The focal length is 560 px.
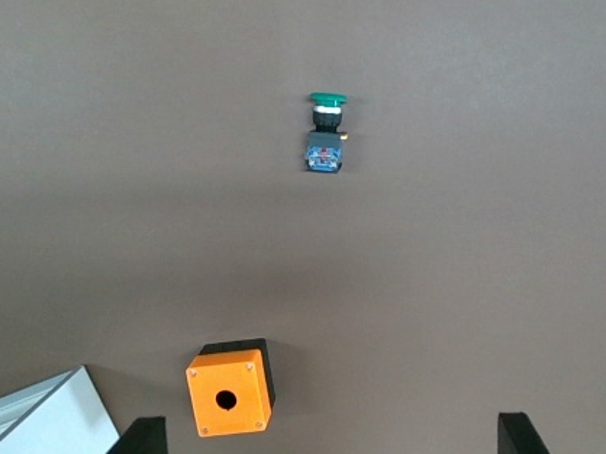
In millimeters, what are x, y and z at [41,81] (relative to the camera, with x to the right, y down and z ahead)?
(-271, -152, 616)

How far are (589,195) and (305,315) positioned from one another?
0.34 meters

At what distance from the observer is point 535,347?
1.980 feet

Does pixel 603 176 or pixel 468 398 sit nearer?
pixel 603 176

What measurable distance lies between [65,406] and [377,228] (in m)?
0.37

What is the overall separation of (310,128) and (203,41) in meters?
0.14

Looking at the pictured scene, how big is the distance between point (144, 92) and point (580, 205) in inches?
18.71

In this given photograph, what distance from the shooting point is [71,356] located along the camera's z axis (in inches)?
26.53

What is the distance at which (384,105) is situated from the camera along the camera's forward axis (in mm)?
574

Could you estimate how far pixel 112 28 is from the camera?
1.954 ft

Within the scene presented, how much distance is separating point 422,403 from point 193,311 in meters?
0.28

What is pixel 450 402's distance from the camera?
0.63 m

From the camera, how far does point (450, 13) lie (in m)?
0.55

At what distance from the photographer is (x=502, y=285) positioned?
59.5 cm

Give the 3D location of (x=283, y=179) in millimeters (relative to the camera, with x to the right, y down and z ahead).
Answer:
(-19, -51, 603)

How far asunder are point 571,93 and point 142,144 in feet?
1.48

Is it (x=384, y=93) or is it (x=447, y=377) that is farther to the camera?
(x=447, y=377)

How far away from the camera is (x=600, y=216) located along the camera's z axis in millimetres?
567

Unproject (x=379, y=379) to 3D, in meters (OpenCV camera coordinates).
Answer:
(0.087, 0.173, 0.634)

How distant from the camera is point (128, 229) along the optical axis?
0.64m

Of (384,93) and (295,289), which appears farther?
(295,289)
